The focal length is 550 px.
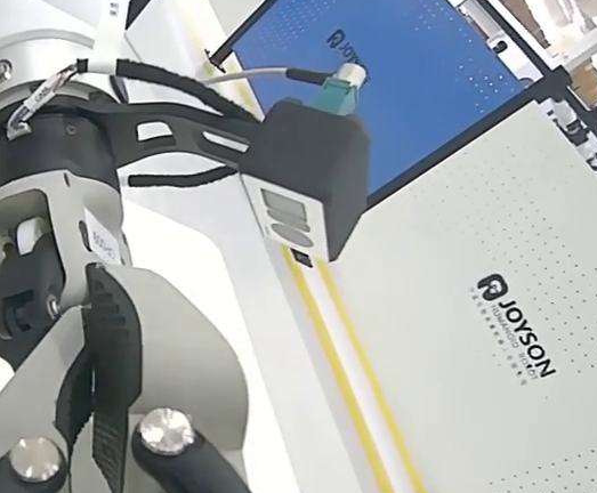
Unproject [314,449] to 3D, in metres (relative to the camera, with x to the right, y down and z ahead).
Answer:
(0.044, 0.586, 1.685)

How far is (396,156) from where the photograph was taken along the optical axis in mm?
1918

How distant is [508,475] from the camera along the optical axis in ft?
5.264

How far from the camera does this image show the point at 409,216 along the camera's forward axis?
1825mm

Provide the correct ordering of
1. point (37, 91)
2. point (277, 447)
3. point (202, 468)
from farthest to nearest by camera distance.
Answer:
point (277, 447) → point (37, 91) → point (202, 468)

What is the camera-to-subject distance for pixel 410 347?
1761 millimetres

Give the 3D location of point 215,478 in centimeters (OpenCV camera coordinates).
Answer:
(-1.2, 3.4, 8.1)

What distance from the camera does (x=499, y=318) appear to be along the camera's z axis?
5.468 ft

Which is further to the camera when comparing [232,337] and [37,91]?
[232,337]

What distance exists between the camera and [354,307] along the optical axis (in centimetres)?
185.0

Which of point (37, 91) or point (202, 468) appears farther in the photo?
point (37, 91)

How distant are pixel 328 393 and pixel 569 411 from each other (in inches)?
25.05

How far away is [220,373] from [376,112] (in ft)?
6.295

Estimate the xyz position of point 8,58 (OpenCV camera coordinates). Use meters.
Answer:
(-0.126, -0.085, 0.228)

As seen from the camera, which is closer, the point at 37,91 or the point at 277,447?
the point at 37,91

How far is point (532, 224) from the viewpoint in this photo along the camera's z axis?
169.3 centimetres

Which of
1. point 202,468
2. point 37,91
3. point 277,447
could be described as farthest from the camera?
point 277,447

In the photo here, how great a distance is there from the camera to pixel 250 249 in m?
1.922

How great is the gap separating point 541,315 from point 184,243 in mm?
1242

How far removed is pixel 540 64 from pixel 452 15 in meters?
0.291

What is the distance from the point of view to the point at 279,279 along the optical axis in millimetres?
1998

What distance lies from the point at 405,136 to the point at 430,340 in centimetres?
63.0

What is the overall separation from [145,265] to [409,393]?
4.397ft
